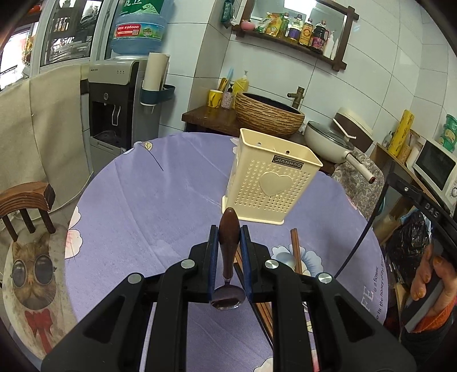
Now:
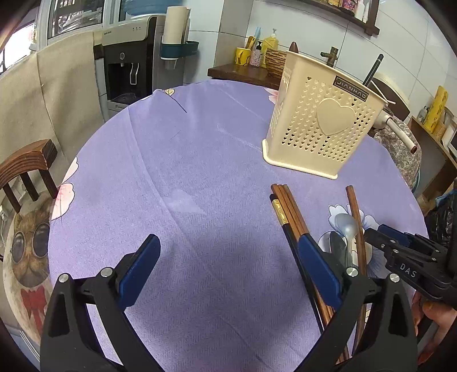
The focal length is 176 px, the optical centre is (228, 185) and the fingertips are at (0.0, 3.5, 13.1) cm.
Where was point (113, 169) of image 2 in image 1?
[109, 220]
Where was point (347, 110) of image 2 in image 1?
[285, 177]
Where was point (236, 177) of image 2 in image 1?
[201, 229]
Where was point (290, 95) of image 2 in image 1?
[239, 170]
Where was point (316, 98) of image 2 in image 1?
[259, 172]
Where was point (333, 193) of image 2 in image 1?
[278, 236]
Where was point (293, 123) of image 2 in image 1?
[242, 190]
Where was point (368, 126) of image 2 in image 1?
[306, 185]
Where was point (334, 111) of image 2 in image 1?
[273, 180]
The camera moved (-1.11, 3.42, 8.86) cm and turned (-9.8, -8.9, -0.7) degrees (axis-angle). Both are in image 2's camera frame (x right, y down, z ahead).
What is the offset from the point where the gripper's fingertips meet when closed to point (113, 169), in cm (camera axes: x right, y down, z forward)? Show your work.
In image 1: (109, 220)
Lens distortion: too large to triangulate
Depth ≈ 19.0 cm
Right of the camera ≈ -14.7 cm
Down from the camera ≈ -2.0 cm
Offset = (right, down, depth) − fingertips = (-14.7, -2.0, 19.0) − (0.0, 3.5, 13.1) = (-14.7, -5.5, 5.9) cm
Between the fingers? no
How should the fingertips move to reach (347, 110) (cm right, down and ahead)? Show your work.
In image 1: (285, 177)
Lens distortion: too large to triangulate
Depth ≈ 16.3 cm
Right of the camera ≈ 14.4 cm
Down from the camera ≈ -9.1 cm
Offset = (right, down, depth) − fingertips = (14.4, -9.1, 16.3) − (0.0, 3.5, 13.1) = (14.4, -12.6, 3.2) cm
Between the fingers? no
